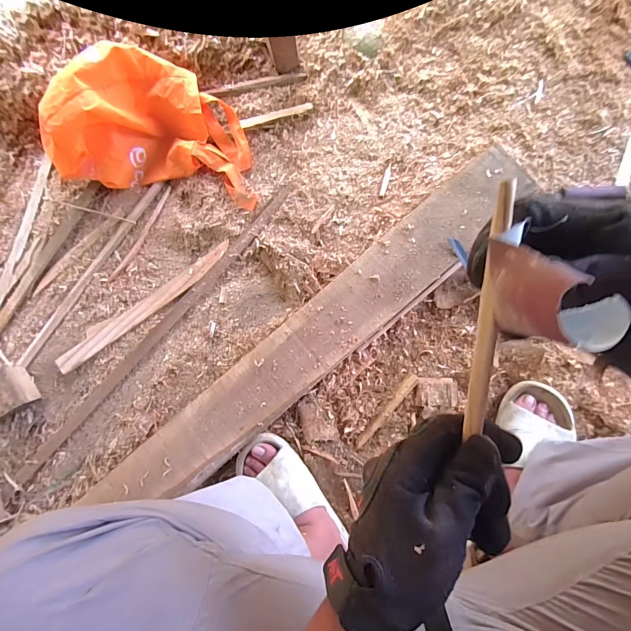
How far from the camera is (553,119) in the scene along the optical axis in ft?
2.247

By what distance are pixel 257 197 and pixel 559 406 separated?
687mm

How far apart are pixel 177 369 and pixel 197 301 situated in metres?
0.144

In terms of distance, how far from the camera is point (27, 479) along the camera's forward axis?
0.686 m

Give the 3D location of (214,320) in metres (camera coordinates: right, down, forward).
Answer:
(-0.207, 0.010, 0.709)

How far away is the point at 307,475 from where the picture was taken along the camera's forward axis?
62.3 centimetres

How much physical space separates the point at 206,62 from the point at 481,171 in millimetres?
608

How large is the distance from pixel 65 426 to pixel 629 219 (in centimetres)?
88.5

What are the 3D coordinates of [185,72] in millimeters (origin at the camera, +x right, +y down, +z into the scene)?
(-265, -494, 704)

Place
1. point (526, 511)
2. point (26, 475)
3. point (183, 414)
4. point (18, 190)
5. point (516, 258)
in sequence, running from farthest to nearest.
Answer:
point (18, 190) > point (26, 475) > point (183, 414) > point (526, 511) > point (516, 258)

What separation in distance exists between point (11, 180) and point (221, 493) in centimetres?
80.5

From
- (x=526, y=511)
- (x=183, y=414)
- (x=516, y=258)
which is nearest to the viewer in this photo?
(x=516, y=258)

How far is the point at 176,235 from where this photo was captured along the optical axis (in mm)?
756

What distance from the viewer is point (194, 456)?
24.05 inches

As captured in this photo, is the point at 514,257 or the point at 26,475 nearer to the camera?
the point at 514,257

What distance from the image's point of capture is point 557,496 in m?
0.456

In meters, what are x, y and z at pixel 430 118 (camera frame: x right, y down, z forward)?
(0.245, -0.421, 0.739)

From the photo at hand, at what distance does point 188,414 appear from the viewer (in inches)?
24.40

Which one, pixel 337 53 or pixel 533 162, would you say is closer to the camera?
pixel 533 162

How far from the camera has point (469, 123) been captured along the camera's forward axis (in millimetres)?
718

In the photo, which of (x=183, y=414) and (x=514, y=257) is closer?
(x=514, y=257)

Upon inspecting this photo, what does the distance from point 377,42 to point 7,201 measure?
872 mm

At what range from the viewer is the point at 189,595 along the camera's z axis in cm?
26.8
